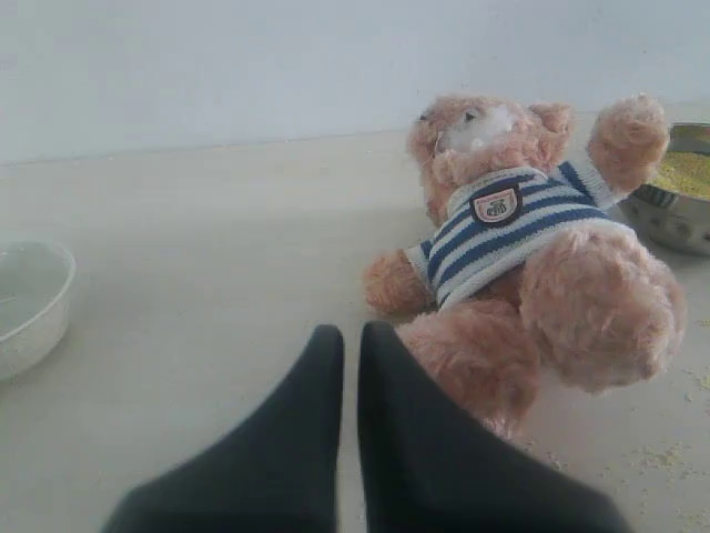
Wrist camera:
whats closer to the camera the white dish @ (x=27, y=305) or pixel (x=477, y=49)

I'd say the white dish @ (x=27, y=305).

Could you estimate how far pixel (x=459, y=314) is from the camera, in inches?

Pixel (x=459, y=314) sits about 11.1 inches away.

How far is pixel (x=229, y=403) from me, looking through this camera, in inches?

Looks like 13.6 inches.

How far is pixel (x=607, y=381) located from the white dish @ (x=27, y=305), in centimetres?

Looks like 41.1 centimetres.

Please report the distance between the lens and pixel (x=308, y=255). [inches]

Approximately 18.7 inches.

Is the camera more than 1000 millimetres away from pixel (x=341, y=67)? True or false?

False

